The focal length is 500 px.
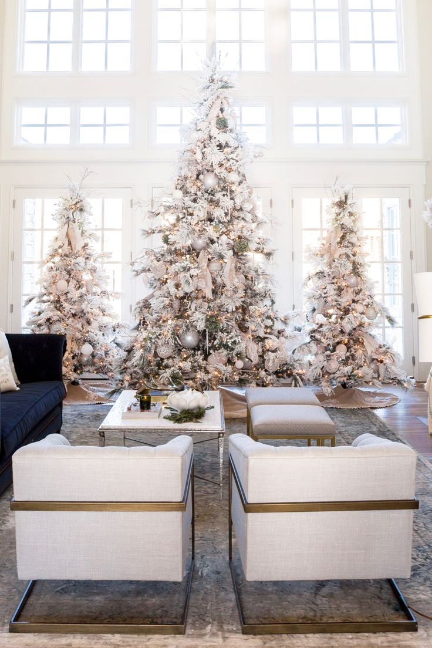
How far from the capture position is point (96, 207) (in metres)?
6.75

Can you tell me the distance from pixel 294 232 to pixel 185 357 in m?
2.63

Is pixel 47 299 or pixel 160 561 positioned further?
pixel 47 299

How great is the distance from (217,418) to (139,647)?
61.7 inches

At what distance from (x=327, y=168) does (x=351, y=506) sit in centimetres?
576

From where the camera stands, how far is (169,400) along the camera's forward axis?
126 inches

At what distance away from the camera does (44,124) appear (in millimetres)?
6918

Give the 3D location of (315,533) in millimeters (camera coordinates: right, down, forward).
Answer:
(358, 753, 1806)

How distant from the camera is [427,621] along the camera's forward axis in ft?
6.12

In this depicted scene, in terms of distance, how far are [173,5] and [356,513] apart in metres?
7.35

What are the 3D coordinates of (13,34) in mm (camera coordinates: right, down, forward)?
(-2766, -3962, 6859)

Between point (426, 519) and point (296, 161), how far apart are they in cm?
515

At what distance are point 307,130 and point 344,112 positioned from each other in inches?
21.9

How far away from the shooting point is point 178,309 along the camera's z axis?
17.2ft

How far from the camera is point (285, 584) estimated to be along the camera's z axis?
6.93 feet

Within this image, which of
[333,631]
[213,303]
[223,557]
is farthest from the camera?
[213,303]

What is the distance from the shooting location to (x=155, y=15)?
693 cm

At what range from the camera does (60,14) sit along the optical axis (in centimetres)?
702

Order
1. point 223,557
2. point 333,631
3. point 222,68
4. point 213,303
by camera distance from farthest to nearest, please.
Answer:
1. point 222,68
2. point 213,303
3. point 223,557
4. point 333,631

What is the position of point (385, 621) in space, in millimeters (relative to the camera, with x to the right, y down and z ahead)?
(617, 1082, 1821)

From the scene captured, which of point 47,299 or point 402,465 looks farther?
point 47,299

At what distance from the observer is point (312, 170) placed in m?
6.73

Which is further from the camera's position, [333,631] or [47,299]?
[47,299]
